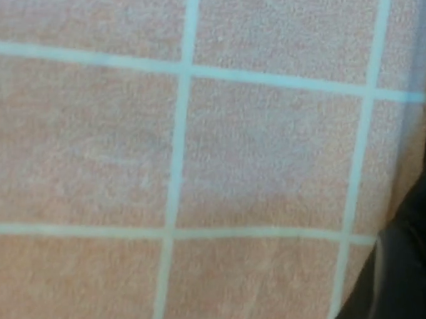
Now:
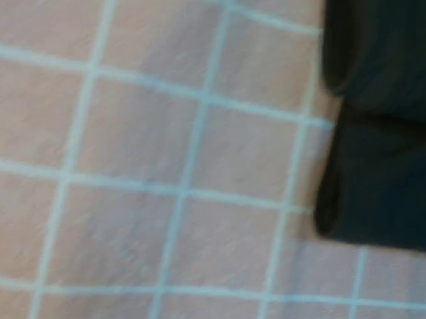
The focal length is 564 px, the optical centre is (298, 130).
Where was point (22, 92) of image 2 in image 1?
out of view
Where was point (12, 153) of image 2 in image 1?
out of view
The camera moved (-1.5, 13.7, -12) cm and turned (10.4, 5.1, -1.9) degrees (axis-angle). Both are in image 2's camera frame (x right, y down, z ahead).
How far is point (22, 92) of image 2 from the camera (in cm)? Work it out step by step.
In image 1: out of view, so can't triangulate
Depth by eye ≈ 21.1 cm
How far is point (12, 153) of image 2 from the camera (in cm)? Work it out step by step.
In image 1: out of view, so can't triangulate
Depth by eye ≈ 21.1 cm
